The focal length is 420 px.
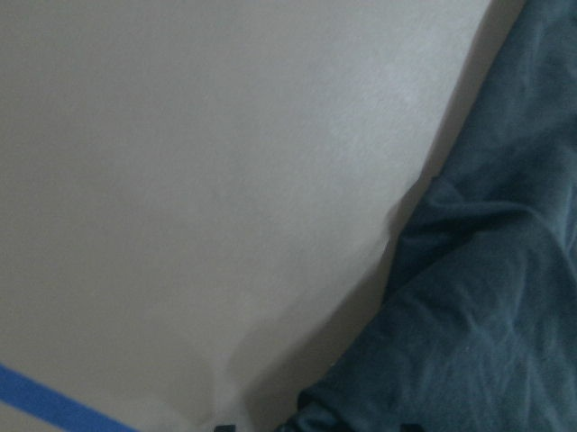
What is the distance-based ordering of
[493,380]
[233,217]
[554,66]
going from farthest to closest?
[554,66]
[493,380]
[233,217]

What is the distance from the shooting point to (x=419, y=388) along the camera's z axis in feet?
0.561

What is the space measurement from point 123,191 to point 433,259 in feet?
0.453

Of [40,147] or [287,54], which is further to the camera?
[287,54]

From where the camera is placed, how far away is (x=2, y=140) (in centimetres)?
13.4

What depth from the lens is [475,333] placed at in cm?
18.0

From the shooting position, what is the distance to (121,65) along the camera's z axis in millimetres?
148

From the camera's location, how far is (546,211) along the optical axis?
203mm

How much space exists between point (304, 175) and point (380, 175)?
0.039 m

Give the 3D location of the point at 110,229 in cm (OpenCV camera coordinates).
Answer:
(-6.3, 0.4, 14.8)

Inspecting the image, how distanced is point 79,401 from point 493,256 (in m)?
0.175

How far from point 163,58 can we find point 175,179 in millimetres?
44

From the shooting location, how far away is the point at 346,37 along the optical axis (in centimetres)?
18.6

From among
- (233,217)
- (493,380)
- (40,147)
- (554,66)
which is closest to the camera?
(40,147)

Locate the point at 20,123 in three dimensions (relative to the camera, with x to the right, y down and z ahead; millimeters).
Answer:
(-87, -31, 136)

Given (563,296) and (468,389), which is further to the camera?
(563,296)

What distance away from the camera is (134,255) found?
5.94 inches

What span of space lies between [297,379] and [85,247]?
3.94 inches

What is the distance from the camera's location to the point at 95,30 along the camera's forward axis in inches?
5.67

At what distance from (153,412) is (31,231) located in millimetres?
77

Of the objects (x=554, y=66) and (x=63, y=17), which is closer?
(x=63, y=17)

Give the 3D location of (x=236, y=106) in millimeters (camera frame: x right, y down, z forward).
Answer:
(-21, -44, 165)

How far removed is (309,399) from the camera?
166 millimetres
